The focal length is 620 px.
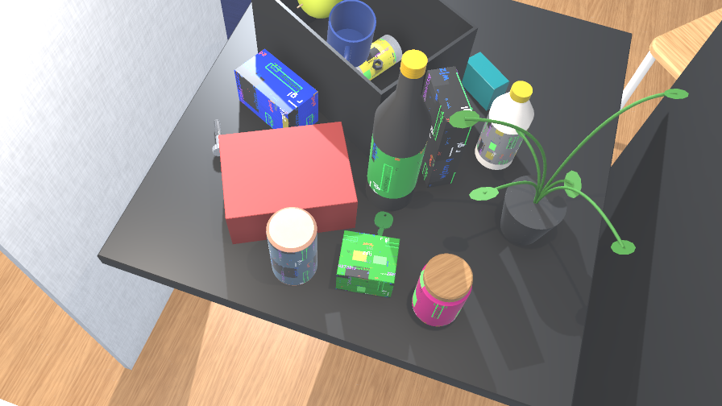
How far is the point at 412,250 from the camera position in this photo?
0.937m

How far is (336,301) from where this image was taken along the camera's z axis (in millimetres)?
891

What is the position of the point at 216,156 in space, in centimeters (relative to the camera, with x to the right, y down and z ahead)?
(-23.1, -7.4, 99.8)

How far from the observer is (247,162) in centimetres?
90.1

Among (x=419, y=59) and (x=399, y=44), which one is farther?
(x=399, y=44)

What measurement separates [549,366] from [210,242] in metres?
0.515

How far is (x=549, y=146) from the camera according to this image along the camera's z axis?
104.6cm

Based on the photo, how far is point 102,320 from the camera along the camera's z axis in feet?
4.674

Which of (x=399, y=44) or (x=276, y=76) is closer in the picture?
(x=276, y=76)

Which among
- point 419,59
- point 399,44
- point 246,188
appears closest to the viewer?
point 419,59

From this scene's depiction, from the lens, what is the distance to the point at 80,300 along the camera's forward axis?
1.297 metres

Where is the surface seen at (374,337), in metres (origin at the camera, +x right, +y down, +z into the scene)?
(0.019, 0.187, 0.869)

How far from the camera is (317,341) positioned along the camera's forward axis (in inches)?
68.93

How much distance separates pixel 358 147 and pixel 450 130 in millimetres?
201

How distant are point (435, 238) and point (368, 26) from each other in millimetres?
356

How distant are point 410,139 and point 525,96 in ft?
0.653

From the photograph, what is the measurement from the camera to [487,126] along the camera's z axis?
95.4 centimetres

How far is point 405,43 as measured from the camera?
3.584ft

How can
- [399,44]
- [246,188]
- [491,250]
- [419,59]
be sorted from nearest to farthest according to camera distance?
[419,59] < [246,188] < [491,250] < [399,44]

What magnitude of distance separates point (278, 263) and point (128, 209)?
27.2 centimetres

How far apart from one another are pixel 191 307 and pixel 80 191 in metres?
0.687

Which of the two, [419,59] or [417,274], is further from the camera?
[417,274]

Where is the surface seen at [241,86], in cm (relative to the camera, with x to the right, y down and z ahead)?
(-19.4, -18.9, 101.1)
